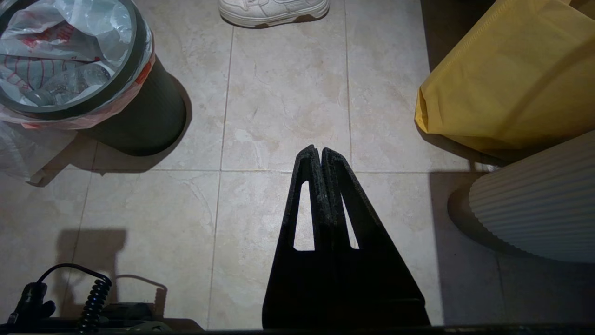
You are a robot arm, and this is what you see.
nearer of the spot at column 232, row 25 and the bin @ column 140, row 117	The bin @ column 140, row 117.
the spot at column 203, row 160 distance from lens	0.711 m.
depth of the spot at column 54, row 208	0.682 m.
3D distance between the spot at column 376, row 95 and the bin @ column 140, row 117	0.536 m.
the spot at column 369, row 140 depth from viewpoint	0.718 m.
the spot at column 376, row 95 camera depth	0.750 m.
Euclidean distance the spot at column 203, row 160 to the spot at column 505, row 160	0.714 m.
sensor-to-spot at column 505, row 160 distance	0.700 m.
